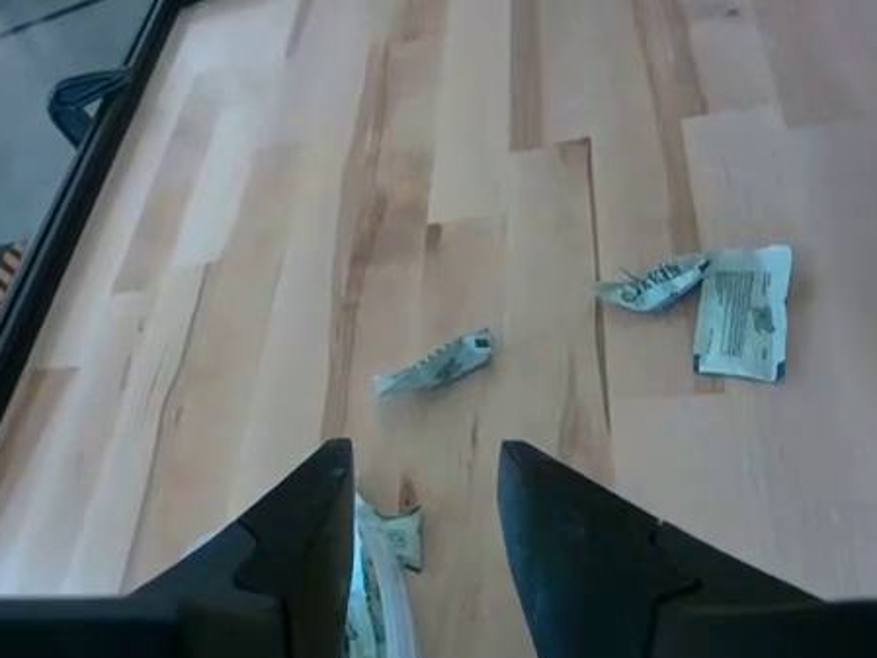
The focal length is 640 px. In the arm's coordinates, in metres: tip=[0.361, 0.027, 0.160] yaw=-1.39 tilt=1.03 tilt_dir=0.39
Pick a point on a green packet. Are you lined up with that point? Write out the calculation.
Green packet: at (741, 323)
Going straight down, the gripper lands at: (543, 653)
Error right in the image ≈ 0.098 m
Error up in the image ≈ 0.112 m
Image right, in the arm's axes = (cos(yaw), sin(yaw)) = (cos(-1.39), sin(-1.39)) = (0.180, -0.984)
Image up, in the arm's axes = (-sin(yaw), cos(yaw)) = (0.984, 0.180)
Move = error right · image right + error up · image up = 0.098 · (0.180, -0.984) + 0.112 · (0.984, 0.180) = (0.128, -0.076) m
Target = tip + move = (0.361, 0.027) + (0.128, -0.076) = (0.489, -0.049) m
Distance to move = √(0.128² + (-0.076)²) = 0.149 m
Lined up (within 0.02 m)? 0.149 ≥ 0.02, so no
